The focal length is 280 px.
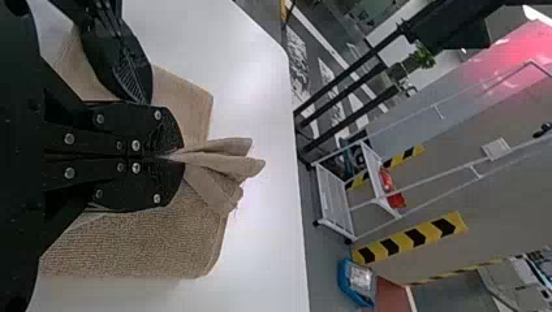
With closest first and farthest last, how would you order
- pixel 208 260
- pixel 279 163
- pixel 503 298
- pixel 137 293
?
1. pixel 137 293
2. pixel 208 260
3. pixel 279 163
4. pixel 503 298

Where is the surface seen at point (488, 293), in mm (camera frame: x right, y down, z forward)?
(3577, 2379, 4805)

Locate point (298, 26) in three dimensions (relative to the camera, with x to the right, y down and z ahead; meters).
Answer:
(0.289, -2.007, 4.403)

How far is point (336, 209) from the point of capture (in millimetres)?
2135

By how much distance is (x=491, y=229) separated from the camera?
5.741 ft

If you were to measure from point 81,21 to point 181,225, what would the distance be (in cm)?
24.3

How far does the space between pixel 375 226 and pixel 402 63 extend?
866.6 centimetres

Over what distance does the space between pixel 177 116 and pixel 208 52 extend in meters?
0.224

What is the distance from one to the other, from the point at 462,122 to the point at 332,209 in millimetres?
1120

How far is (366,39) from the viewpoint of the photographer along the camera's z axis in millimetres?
9137

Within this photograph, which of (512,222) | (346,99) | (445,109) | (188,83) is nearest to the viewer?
(188,83)

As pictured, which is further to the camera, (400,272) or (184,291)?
(400,272)

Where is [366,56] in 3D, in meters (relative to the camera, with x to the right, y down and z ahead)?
(0.600, -0.686, 1.963)

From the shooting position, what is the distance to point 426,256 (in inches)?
79.12

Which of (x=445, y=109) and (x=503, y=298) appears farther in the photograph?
(x=503, y=298)

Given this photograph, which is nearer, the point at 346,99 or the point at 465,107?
the point at 465,107

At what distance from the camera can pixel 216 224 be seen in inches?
11.64

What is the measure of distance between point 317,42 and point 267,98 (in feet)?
14.987

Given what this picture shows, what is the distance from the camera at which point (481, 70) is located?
2122 millimetres

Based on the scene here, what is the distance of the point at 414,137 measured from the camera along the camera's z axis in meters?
2.226

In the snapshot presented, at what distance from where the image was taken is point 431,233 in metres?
1.810

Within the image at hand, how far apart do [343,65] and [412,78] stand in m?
5.311

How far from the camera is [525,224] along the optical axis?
1.707 meters
